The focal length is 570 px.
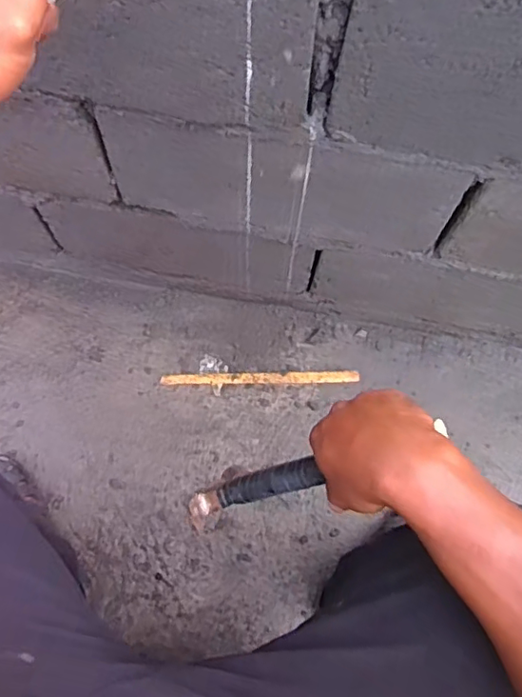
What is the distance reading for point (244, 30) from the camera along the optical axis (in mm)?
449

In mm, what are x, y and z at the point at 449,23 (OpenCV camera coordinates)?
(138, -238, 415)

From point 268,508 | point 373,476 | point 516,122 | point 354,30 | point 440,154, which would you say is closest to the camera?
point 373,476

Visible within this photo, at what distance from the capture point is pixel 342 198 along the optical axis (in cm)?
66.2

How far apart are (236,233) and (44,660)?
1.756 feet

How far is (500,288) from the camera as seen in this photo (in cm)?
79.6

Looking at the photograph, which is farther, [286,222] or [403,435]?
[286,222]

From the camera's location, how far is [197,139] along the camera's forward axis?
59.3 cm

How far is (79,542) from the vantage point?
894 mm

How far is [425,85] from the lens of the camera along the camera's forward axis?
474 millimetres

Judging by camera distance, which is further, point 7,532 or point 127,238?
point 127,238

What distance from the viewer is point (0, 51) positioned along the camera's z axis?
25.6cm

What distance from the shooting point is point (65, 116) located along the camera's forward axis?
59.6cm

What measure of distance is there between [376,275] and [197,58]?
1.428 feet

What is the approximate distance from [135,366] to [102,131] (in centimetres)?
45.1

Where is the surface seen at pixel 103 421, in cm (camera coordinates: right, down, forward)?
(-26.4, 12.1, 94.4)

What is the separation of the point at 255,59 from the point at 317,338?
56.9 cm

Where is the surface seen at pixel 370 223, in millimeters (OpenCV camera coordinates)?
(135, -154, 700)

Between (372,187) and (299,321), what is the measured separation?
0.40 metres

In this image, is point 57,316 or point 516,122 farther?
point 57,316

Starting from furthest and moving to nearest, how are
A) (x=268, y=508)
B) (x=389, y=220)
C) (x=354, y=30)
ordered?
(x=268, y=508) → (x=389, y=220) → (x=354, y=30)

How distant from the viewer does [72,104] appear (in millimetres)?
575

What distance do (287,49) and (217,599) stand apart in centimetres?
76.8
